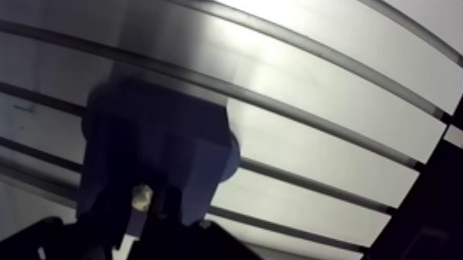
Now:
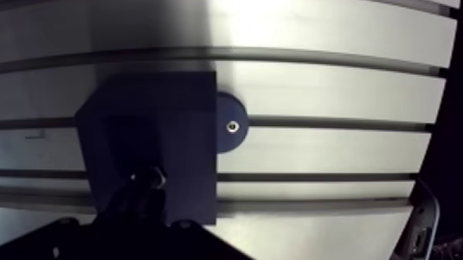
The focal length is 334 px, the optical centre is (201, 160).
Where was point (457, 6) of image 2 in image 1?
[451, 112]
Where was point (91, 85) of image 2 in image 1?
[100, 79]
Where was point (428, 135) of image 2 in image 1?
[388, 217]
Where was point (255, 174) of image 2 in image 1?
[223, 210]
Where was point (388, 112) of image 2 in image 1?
[360, 188]
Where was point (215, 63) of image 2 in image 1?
[226, 99]
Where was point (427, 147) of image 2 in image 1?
[383, 227]
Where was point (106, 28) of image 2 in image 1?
[136, 29]
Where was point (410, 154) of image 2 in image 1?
[367, 229]
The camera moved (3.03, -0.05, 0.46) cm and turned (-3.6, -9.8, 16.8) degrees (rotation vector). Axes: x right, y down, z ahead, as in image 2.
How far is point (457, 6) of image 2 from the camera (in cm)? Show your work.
Match in image 1: (451, 112)
Lens distortion: too large to triangulate
Estimated depth ~ 17.4 cm
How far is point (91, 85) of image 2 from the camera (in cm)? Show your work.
Match in image 1: (100, 79)
Lens distortion: too large to triangulate
Estimated depth ~ 22.6 cm
